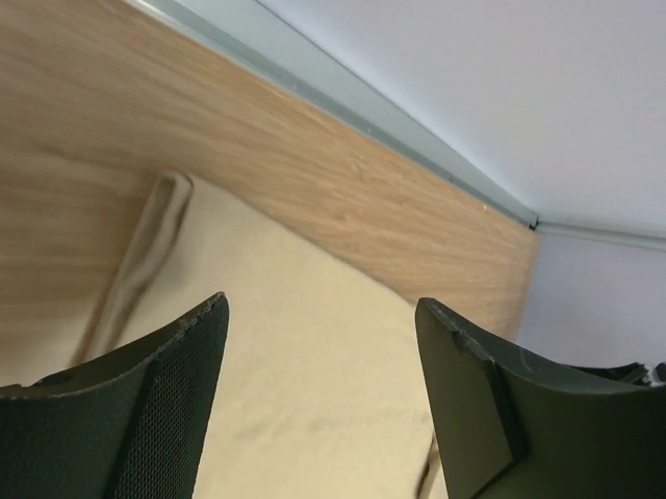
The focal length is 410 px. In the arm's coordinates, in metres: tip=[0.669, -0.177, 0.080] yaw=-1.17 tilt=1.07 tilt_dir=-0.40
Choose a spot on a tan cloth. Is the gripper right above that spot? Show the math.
Tan cloth: at (319, 416)
Where the gripper would land: (219, 274)
Offset right in the picture ~ 0.074 m
Offset up in the picture ~ -0.114 m
Picture right, in the arm's axes = (cos(yaw), sin(yaw)) = (cos(-1.17), sin(-1.17)) = (0.390, -0.921)
Picture up, in the arm's axes = (-sin(yaw), cos(yaw)) = (0.921, 0.390)
Move = offset right * picture right + offset up * picture up = 0.074 * (0.390, -0.921) + (-0.114) * (0.921, 0.390) = (-0.076, -0.113) m
Target = tip + move = (0.669, -0.177) + (-0.076, -0.113) = (0.593, -0.290) m
Length of the move = sqrt((-0.076)**2 + (-0.113)**2) = 0.136 m
Lined up (within 0.02 m)? 0.136 >= 0.02, so no
